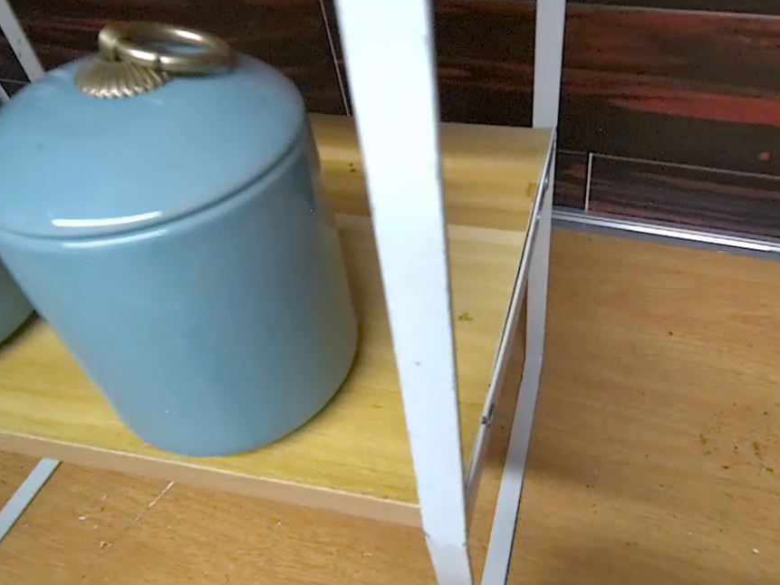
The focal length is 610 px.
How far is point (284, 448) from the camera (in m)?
0.178
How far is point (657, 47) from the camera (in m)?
0.431
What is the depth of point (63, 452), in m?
0.188
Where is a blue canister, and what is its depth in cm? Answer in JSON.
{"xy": [139, 177], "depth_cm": 12.2}
